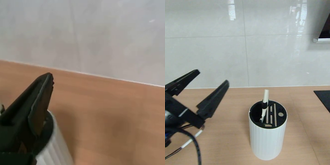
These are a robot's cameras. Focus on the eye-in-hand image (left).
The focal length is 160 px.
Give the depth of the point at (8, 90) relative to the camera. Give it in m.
Depth: 0.79 m.
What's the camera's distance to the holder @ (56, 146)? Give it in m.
Roughly 0.34 m.
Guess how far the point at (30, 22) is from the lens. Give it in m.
Roughly 0.71 m.
